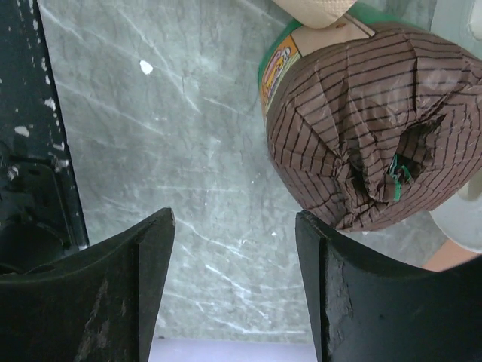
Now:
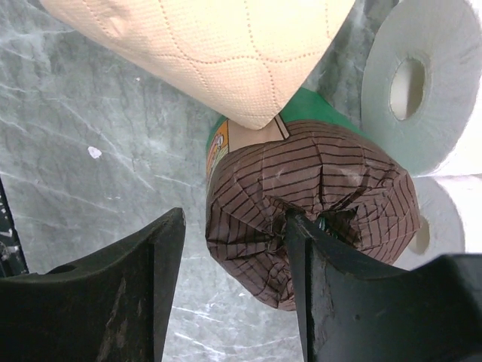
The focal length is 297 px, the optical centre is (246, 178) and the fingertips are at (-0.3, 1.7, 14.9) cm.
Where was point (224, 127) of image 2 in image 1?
[288, 41]
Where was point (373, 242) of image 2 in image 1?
[445, 161]
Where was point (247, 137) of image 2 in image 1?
[322, 38]
